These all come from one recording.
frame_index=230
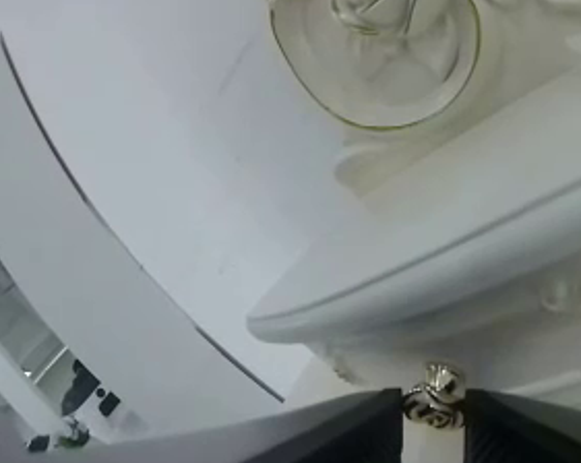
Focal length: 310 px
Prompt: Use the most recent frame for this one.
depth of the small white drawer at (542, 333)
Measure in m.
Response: 0.077 m

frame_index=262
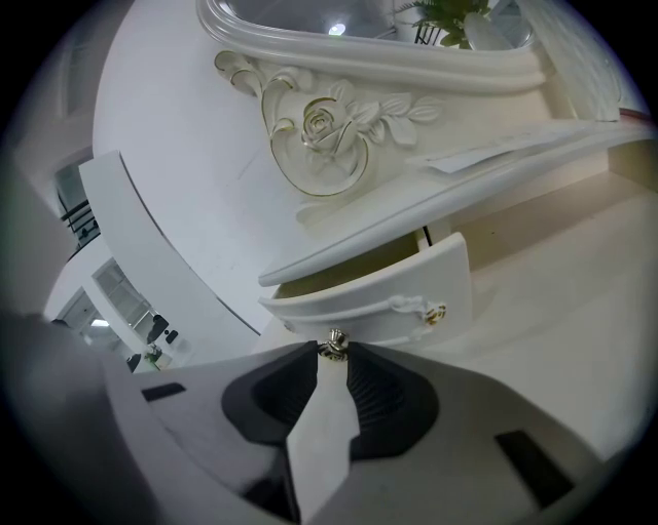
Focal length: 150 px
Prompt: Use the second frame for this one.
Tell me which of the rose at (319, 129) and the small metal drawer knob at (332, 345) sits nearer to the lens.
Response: the small metal drawer knob

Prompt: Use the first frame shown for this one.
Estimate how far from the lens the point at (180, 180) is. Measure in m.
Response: 0.459 m

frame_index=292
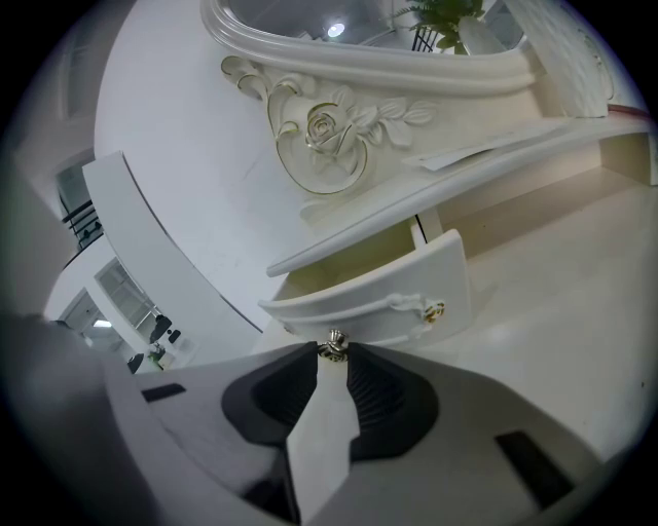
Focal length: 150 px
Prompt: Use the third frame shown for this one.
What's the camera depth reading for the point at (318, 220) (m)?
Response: 0.252 m

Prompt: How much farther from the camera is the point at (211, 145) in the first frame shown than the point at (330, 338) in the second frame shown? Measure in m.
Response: 0.261 m

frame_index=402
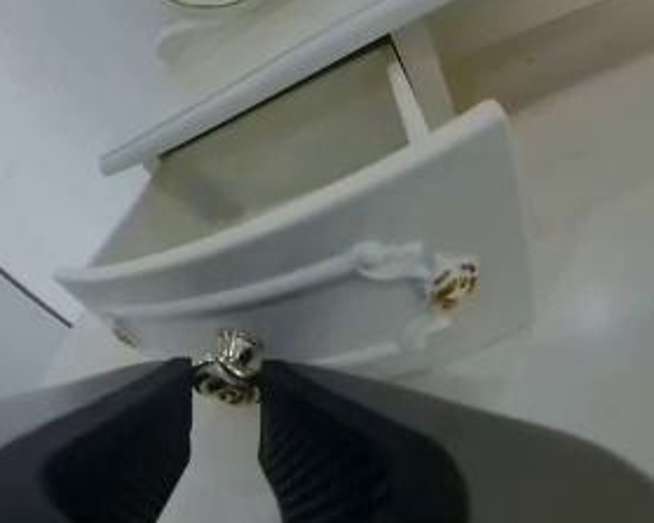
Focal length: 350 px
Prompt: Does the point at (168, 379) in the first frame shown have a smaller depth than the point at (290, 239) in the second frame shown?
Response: nope

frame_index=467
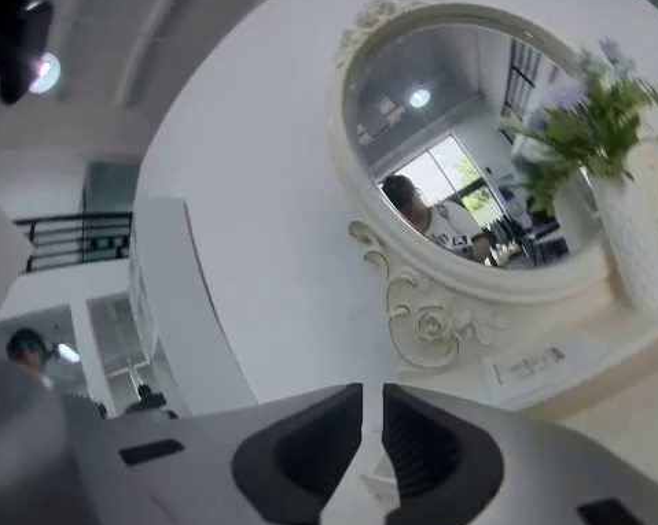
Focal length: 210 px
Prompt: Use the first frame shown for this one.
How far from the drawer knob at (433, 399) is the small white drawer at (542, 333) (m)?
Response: 0.046 m

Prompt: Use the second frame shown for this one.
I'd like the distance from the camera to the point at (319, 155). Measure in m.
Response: 0.164 m

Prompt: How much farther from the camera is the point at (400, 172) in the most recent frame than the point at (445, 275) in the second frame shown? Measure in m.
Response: 0.273 m

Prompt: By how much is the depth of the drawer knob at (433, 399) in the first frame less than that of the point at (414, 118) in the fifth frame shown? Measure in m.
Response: 0.244 m

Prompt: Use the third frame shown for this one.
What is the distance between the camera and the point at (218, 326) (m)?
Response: 0.640 m

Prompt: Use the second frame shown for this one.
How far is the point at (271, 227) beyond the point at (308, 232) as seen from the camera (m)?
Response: 0.055 m

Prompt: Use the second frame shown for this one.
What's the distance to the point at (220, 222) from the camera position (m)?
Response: 0.349 m

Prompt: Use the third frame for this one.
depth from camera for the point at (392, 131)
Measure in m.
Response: 0.144 m

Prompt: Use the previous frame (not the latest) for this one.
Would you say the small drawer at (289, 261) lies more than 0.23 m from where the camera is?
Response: nope

